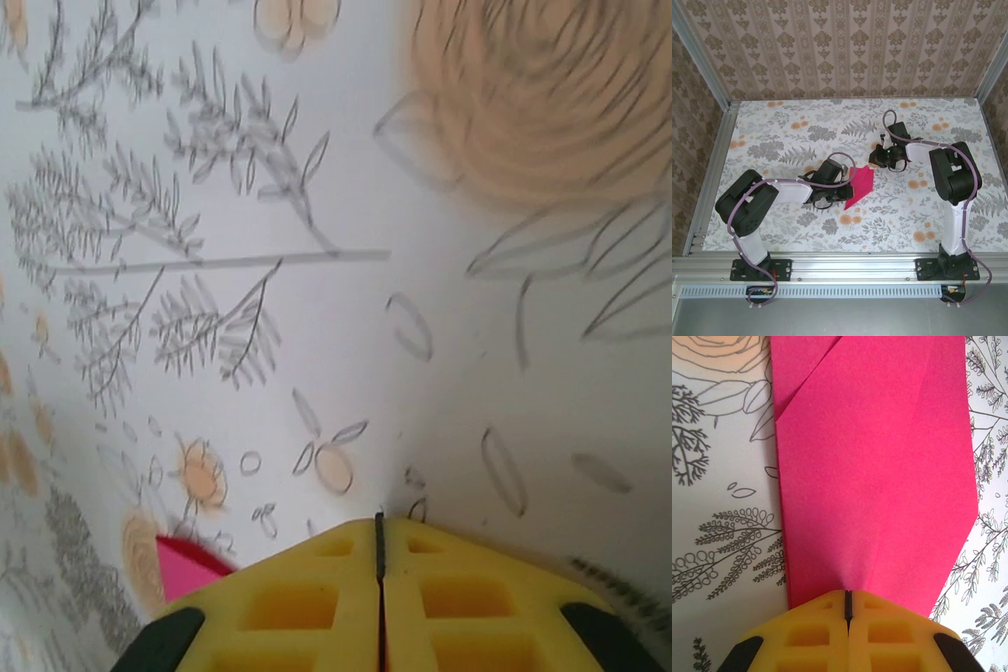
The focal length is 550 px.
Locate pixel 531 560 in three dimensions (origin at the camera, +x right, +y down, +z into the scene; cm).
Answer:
(2.8, 3.2, 7.5)

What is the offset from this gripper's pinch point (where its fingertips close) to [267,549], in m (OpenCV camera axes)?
(-0.023, 0.011, 0.028)

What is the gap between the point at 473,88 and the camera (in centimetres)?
6.7

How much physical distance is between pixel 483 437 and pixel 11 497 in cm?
25.8

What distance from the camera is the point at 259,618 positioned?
67mm

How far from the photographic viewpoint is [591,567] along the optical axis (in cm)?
6.9

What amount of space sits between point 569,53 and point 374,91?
0.03 metres

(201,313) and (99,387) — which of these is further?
(99,387)

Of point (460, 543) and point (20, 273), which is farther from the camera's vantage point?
point (20, 273)

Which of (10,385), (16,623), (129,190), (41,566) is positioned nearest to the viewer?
(129,190)

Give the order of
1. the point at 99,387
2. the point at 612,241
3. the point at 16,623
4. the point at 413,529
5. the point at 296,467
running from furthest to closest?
the point at 16,623
the point at 99,387
the point at 296,467
the point at 413,529
the point at 612,241

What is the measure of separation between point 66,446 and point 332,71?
166 mm

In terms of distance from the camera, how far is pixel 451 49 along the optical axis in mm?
68

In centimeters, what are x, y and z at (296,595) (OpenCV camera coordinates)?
(-0.5, 3.4, 7.1)

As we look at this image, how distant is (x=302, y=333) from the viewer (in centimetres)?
9.9

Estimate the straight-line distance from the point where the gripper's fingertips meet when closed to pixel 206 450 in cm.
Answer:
5.4

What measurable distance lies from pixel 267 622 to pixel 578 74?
75 mm

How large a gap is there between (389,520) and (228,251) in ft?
0.19

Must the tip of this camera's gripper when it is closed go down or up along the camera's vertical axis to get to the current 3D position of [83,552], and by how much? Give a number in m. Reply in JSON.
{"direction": "down", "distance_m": 0.045}

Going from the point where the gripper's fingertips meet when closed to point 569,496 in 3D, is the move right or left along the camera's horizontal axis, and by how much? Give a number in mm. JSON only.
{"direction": "right", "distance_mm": 23}

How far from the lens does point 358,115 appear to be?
0.08m

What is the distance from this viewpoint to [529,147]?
6.4 cm

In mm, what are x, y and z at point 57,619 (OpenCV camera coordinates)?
(-124, 127, 251)

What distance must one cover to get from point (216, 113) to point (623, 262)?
0.08 metres

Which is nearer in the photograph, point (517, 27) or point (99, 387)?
point (517, 27)

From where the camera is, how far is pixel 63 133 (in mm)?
146

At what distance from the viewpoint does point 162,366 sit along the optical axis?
0.14m
